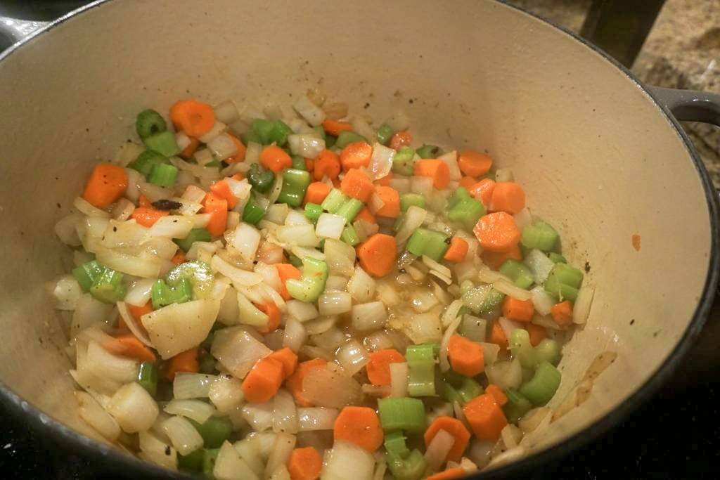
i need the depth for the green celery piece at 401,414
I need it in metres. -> 0.324 metres
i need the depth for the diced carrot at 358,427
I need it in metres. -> 0.322 metres
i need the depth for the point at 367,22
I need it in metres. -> 0.400 metres
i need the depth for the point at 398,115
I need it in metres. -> 0.433 metres
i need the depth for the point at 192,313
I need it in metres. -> 0.329 metres
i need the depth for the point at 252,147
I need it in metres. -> 0.417 metres
